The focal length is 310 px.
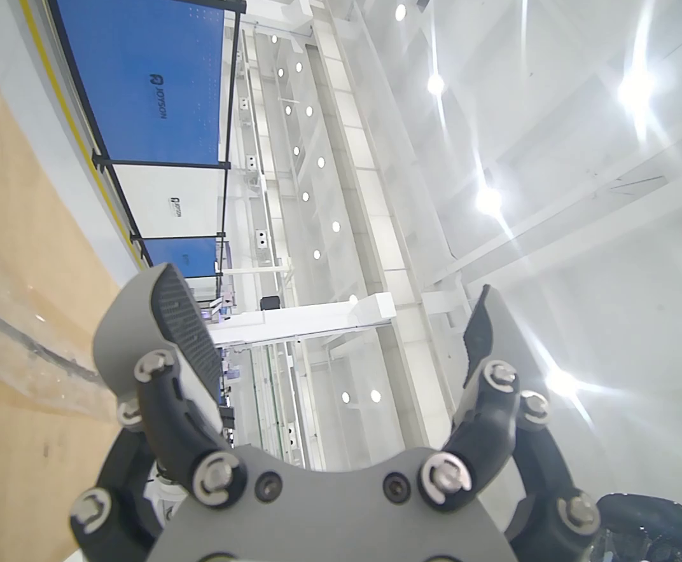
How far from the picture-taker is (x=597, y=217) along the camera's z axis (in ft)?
12.299

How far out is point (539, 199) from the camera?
13.824ft

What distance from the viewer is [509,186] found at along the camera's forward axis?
4523mm

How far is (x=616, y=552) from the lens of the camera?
0.381 m

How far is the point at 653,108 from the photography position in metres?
3.012

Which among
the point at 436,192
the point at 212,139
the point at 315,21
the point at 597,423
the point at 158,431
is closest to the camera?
the point at 158,431

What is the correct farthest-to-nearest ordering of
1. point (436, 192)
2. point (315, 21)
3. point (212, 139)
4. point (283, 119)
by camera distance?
point (283, 119) → point (315, 21) → point (436, 192) → point (212, 139)

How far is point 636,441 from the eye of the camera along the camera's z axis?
3.599 meters

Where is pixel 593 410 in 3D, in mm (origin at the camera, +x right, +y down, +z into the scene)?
(3394, 1752, 4002)

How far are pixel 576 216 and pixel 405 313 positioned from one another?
9.896 feet

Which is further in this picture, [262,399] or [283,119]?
[283,119]

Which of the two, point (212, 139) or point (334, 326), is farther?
point (334, 326)

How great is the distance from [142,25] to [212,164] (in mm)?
1183

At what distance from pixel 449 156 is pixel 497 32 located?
186.3 centimetres

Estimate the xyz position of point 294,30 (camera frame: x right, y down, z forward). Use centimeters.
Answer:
(-111.4, -595.6, 680.2)

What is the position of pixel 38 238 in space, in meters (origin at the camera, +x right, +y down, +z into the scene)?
(-0.198, -0.028, 0.184)

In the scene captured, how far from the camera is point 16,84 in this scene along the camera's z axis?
53.66 inches

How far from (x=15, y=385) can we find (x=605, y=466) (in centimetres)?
581.4

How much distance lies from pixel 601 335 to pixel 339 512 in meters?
5.126

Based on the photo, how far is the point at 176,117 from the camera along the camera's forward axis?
2.270 metres

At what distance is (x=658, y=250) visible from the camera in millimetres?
3279

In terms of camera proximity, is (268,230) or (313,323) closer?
(313,323)

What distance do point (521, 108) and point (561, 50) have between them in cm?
79.8
